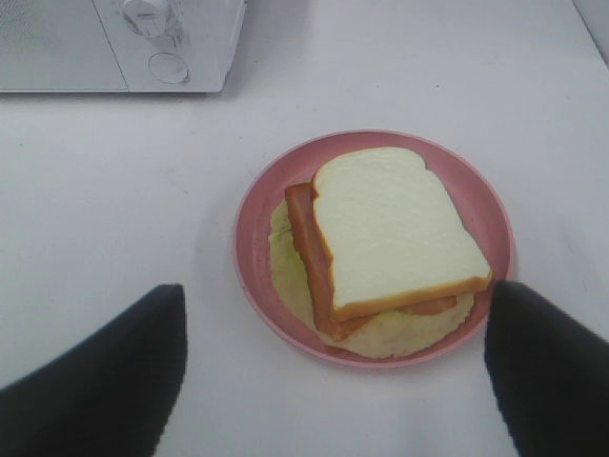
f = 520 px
- lateral correction for the sandwich at 394,230: right
- Vertical direction from the gripper's centerline to the microwave at 159,15 in wrist view: up
- remaining TCP advance to the microwave at 159,15: 364 millimetres
